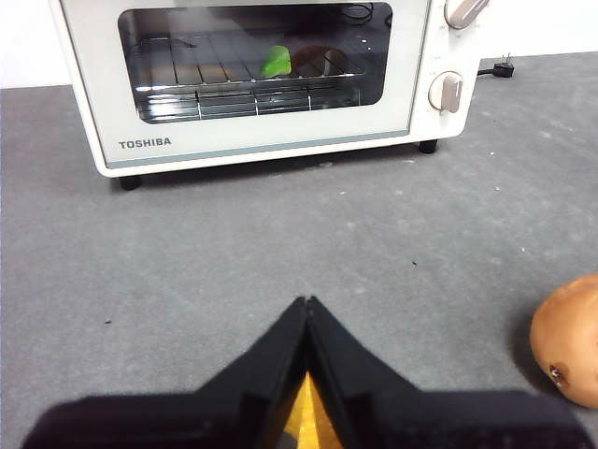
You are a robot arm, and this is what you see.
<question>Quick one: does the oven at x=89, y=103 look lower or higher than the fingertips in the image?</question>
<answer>Higher</answer>
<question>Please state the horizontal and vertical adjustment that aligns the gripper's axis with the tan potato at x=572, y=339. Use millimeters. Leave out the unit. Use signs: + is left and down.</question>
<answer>(-133, 57)</answer>
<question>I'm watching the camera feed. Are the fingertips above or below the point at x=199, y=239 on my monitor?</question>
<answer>Below</answer>
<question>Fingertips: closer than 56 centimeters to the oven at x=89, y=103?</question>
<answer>Yes</answer>
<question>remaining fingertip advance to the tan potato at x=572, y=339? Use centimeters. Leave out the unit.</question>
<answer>7.5</answer>
